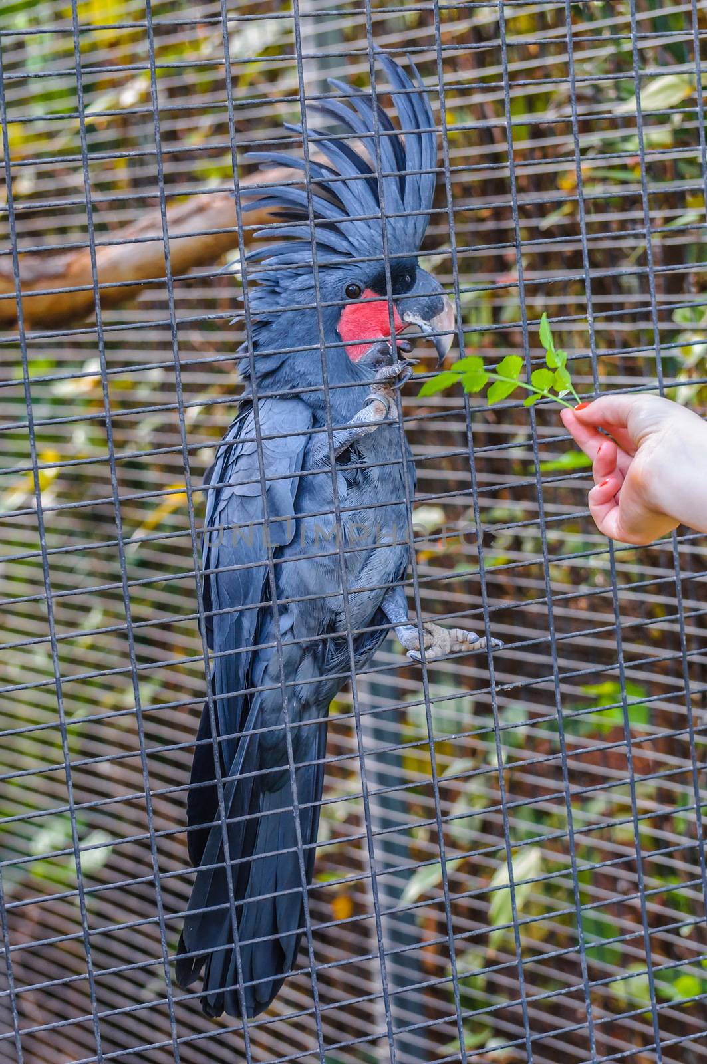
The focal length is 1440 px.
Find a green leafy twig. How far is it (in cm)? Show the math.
Pixel: (511, 376)
Opposite edges: (422, 386), (568, 372)
Size in pixels = √((568 − 422)² + (386 − 372)²) = 147 px
Actual size ≈ 8.7 cm
Distance from the camera = focal length × actual size / size in pixels = 1440 × 8.7 / 147 = 85.2 cm
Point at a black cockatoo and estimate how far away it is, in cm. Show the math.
Pixel: (304, 530)
Opposite edges: (229, 1007), (378, 53)
Size in pixels = √((378 − 229)² + (1007 − 53)²) = 966 px
Actual size ≈ 70.7 cm
Distance from the camera = focal length × actual size / size in pixels = 1440 × 70.7 / 966 = 105.4 cm
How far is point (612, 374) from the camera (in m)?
1.361
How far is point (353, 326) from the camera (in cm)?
108.1
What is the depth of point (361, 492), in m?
1.069
